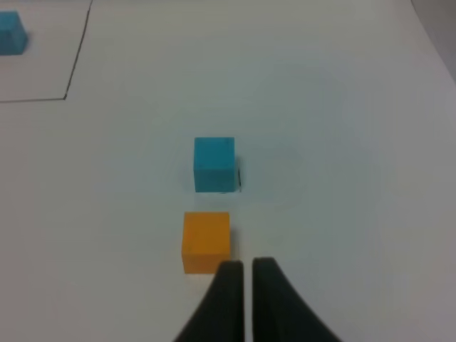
Input: Is the small orange cube at (x=206, y=229) to the right of the parallel jaws?
Output: Nope.
Input: Express, in the camera's frame, the shift needed to bring the blue cube at (x=214, y=164) to the location of the small orange cube at (x=206, y=229): left/right, up/down, forward/back. [mm] Use signs: + is right and up and forward.
Output: -5, -57, -45
